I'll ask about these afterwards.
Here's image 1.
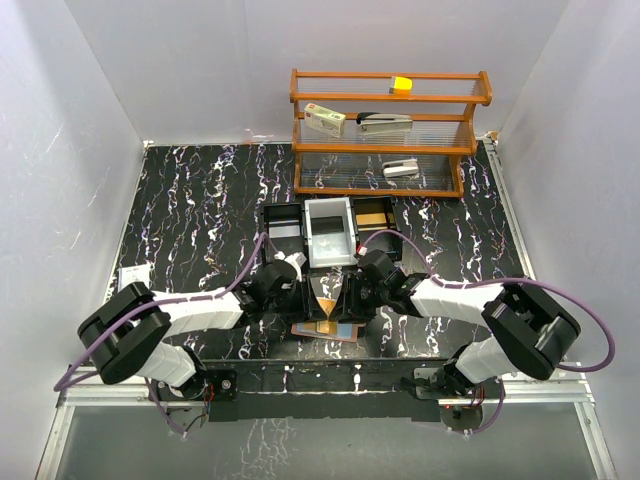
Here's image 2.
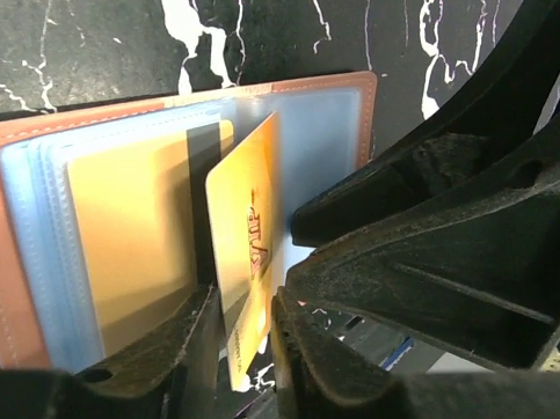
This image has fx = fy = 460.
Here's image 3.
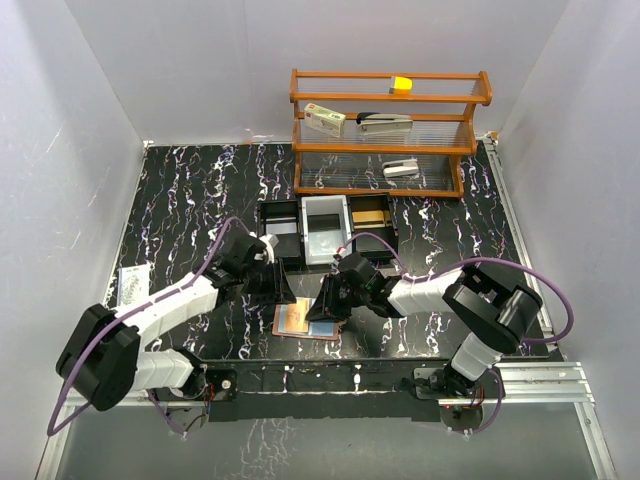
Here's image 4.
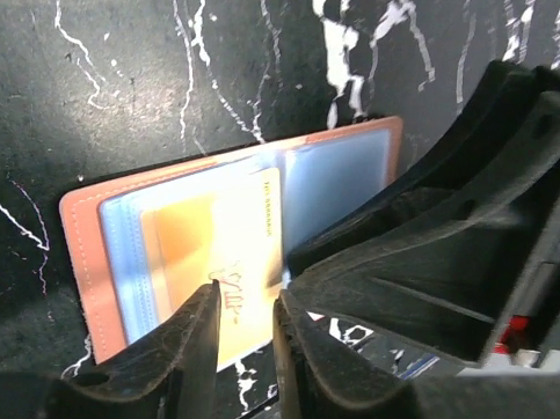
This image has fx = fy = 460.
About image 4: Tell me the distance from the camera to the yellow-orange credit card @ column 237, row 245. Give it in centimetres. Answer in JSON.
{"value_cm": 18.5}
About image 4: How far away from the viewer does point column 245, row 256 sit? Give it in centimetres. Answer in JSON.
{"value_cm": 18.9}
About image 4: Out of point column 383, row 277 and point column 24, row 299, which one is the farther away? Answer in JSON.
{"value": "point column 383, row 277"}
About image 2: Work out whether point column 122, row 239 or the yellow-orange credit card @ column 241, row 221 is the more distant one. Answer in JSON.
{"value": "yellow-orange credit card @ column 241, row 221"}
